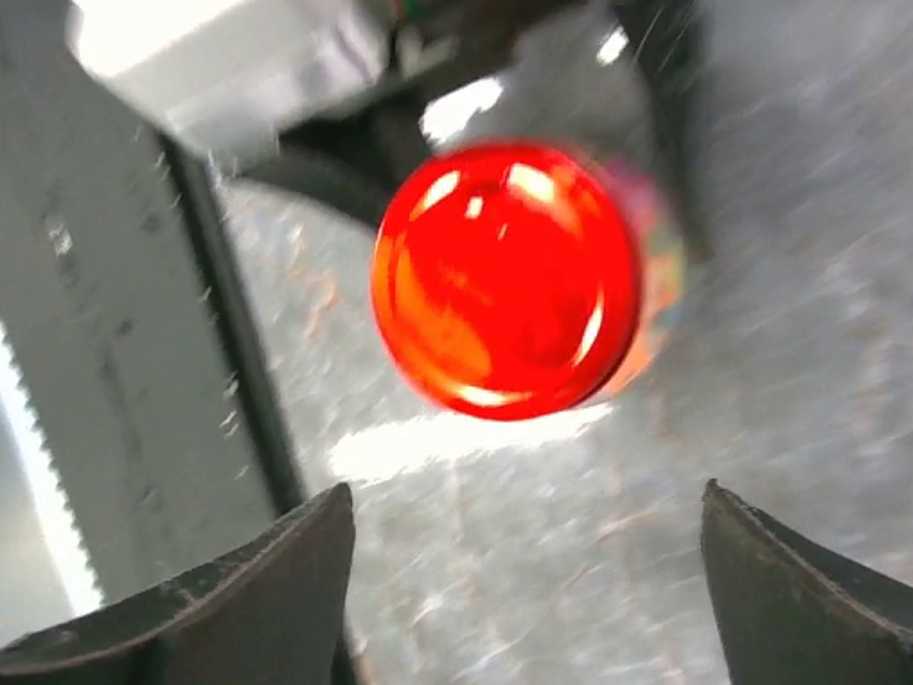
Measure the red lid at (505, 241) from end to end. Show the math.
Actual span ≈ 6.0 cm
Endpoints: (505, 144), (505, 419)
Span in pixels = 419 - 144 = 275 px
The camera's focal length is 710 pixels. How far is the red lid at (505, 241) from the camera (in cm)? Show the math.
Depth = focal length × actual span / span in pixels = 710 × 6.0 / 275 = 15.5 cm
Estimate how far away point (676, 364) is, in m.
0.283
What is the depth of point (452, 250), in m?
0.158
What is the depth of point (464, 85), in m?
0.226
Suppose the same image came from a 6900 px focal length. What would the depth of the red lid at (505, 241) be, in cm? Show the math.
Depth = focal length × actual span / span in pixels = 6900 × 6.0 / 275 = 150.5 cm
